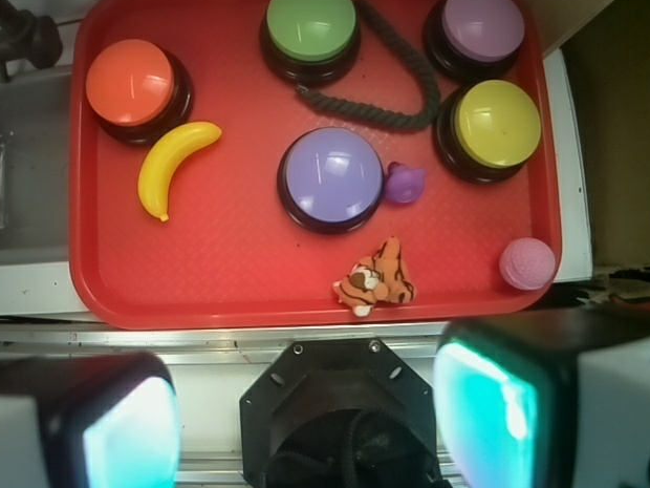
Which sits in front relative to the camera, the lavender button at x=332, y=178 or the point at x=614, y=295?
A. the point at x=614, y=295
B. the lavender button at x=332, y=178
B
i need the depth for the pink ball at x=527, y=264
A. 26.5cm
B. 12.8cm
A
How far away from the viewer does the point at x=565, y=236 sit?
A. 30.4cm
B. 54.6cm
A
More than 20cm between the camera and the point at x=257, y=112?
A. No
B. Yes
B
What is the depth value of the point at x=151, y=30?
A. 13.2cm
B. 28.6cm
B
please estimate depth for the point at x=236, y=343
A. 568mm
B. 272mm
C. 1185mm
B
